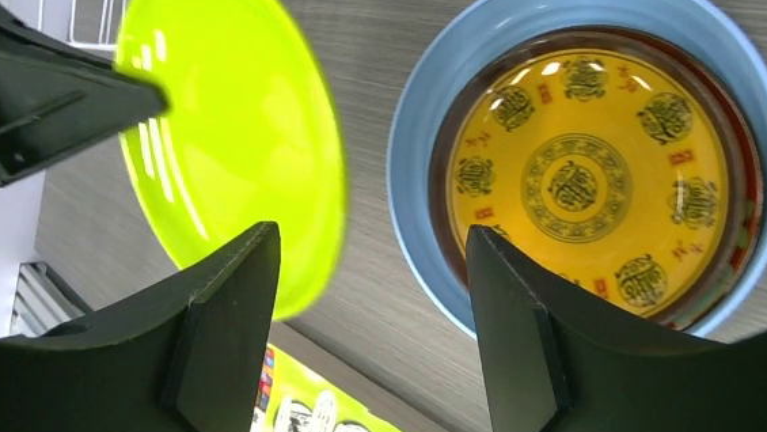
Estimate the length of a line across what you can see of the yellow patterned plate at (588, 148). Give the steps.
True span ~ 14.6 cm
Edge pixels: (439, 138), (743, 197)
Span in pixels = sqrt((743 - 439)**2 + (197 - 138)**2) = 310 px
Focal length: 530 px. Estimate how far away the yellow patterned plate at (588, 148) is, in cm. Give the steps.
Distance from the camera = focal length * true span / span in pixels = 530 * 14.6 / 310 = 25.0 cm
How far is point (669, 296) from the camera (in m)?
0.230
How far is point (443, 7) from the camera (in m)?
0.335
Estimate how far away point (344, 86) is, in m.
0.385
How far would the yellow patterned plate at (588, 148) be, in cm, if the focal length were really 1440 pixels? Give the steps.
Distance from the camera = focal length * true span / span in pixels = 1440 * 14.6 / 310 = 67.8 cm
